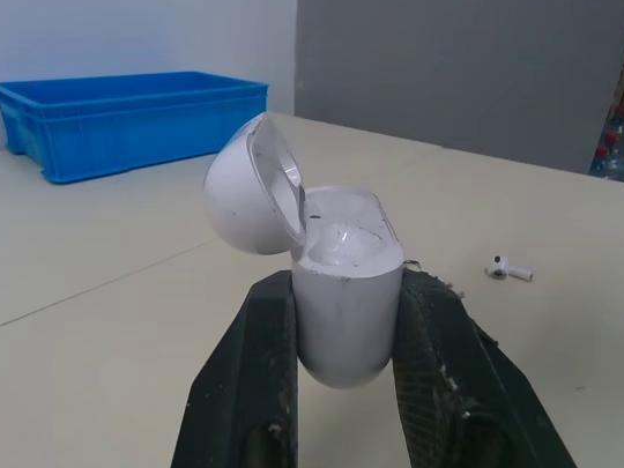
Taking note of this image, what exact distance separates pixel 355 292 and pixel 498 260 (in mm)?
267

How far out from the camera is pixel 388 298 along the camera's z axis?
0.079 m

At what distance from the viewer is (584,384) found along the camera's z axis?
22.4cm

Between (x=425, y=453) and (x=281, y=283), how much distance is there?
0.037 metres

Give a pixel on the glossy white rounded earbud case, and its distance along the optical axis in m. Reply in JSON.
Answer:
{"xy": [341, 298], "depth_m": 0.077}

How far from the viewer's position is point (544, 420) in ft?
0.200

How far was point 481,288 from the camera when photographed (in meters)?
0.307

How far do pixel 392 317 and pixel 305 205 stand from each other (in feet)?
0.086

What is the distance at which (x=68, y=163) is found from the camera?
0.477 meters

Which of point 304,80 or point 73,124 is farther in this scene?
point 304,80

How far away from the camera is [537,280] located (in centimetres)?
31.9

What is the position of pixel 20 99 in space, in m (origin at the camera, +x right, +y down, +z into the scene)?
(-0.302, -0.138, 0.465)

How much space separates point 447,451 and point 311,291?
32 millimetres

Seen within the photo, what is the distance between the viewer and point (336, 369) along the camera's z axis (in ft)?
0.269

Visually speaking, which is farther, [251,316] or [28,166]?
[28,166]

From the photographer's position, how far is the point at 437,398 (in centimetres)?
6.4

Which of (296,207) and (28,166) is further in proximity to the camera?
(28,166)

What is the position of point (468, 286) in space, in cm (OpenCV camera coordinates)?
(10.6, 3.6, 30.9)
